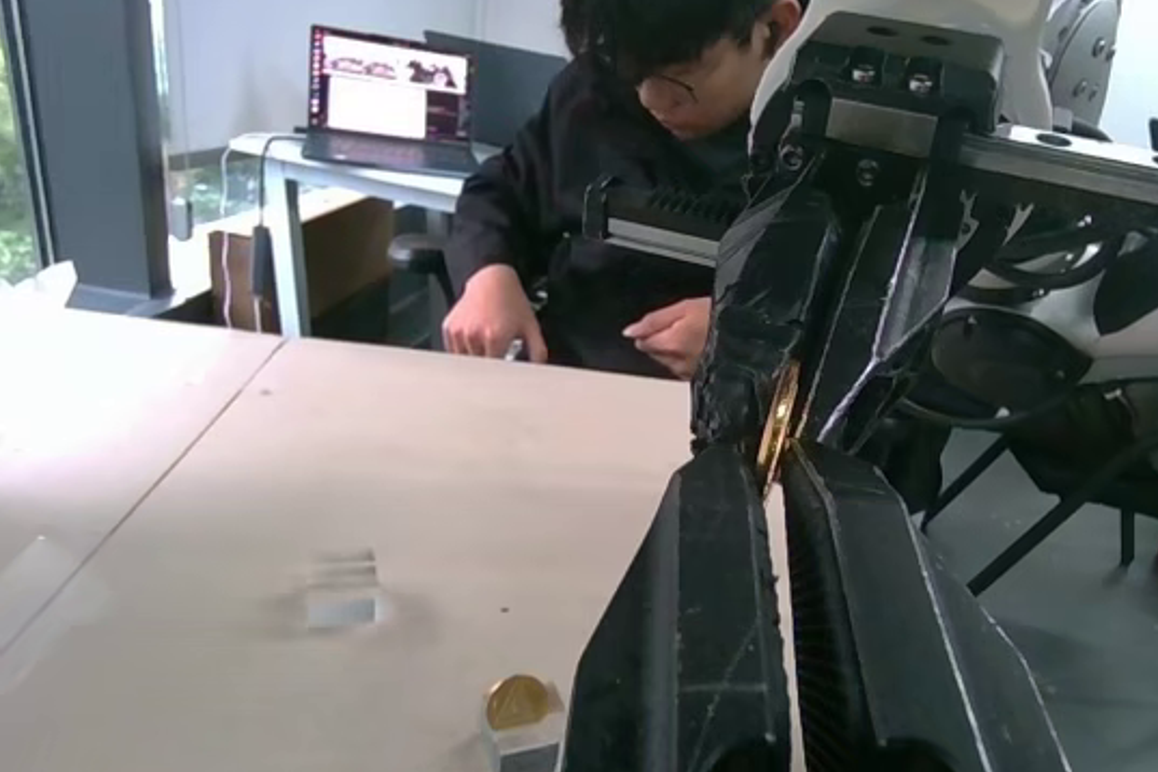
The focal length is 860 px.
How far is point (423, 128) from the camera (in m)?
1.490
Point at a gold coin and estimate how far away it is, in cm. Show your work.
Position in the image: (520, 704)
Opposite edges: (486, 702), (548, 702)
Apparent span = 548 - 486 = 62 px
Physical span ≈ 2.3 cm
Distance = focal length * physical span / apparent span = 860 * 2.3 / 62 = 31.9 cm
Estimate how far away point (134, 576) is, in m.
0.361
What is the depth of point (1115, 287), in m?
0.292
